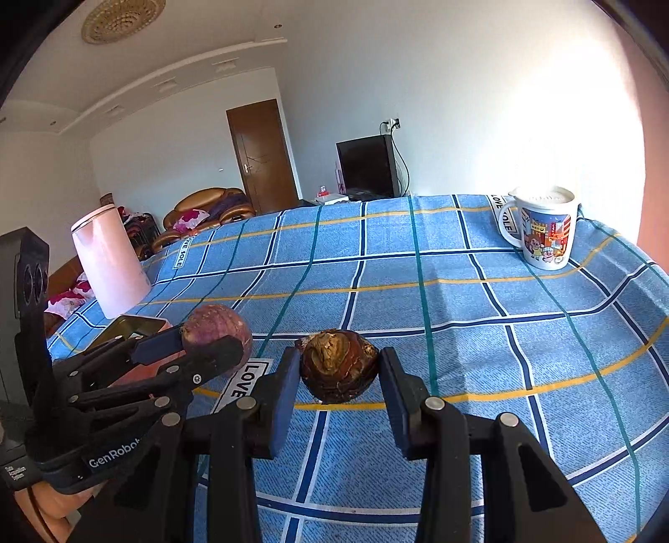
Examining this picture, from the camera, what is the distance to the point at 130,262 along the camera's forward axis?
0.40 metres

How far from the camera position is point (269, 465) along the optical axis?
0.446ft

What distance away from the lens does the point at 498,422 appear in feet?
0.20

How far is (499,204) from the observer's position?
34.5 cm

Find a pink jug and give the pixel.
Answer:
[111, 267]

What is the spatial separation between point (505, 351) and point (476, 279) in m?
0.12

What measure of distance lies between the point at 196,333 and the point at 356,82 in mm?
2182

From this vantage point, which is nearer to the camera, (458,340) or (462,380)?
(462,380)

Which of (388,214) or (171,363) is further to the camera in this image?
(388,214)

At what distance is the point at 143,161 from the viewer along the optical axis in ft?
9.48

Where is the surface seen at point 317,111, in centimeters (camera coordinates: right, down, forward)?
(-22.9, -201.2, 243.0)

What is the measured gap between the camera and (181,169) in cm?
326.6

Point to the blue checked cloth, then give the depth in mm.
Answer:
[418, 272], 305 mm

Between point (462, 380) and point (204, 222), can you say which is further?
point (204, 222)

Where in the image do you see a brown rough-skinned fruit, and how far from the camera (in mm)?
[338,366], 110 mm

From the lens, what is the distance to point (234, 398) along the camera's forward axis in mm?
190

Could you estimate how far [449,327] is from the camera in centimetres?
20.8

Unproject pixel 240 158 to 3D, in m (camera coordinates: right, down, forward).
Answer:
(-1.607, -2.145, 3.658)

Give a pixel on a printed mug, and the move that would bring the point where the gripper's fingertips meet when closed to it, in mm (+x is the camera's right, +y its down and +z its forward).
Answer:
(544, 228), offset (246, -108, 99)

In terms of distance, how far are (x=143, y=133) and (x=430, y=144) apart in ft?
14.07

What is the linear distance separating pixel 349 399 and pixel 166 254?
23.13 inches
